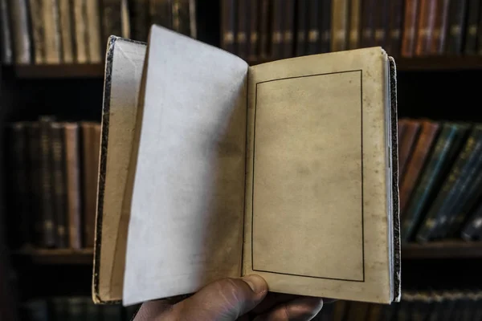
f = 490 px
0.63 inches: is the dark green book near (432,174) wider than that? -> Yes
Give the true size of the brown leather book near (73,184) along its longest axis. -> It measures roughly 8.5 inches.
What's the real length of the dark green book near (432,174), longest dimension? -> 8.6 inches end to end.
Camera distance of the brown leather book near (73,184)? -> The camera is 33.4 inches from the brown leather book near (73,184).
